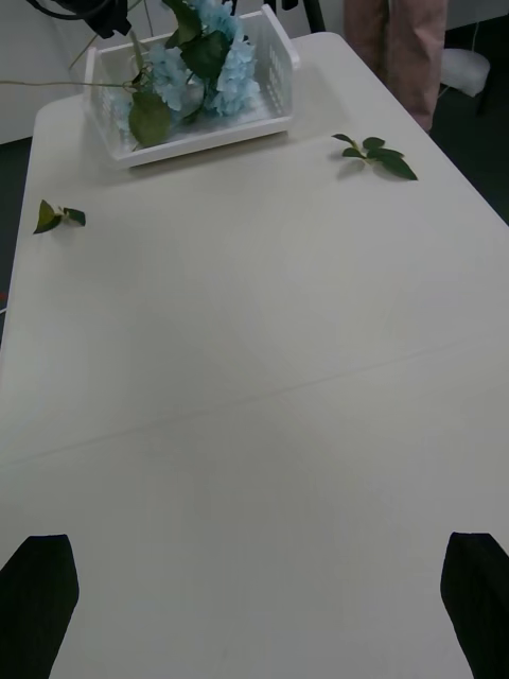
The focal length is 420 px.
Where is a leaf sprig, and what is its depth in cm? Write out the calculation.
Location: (373, 150)
Edge pixels: (332, 136), (407, 164)
Size in the image = sqrt((407 - 332)**2 + (164 - 136)**2) = 80 px
True size ~ 13.3 cm
Distance = focal length * true size / size in the image = 420 * 13.3 / 80 = 69.8 cm
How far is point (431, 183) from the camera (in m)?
0.642
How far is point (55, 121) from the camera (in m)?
0.923
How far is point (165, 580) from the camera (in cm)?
39.1
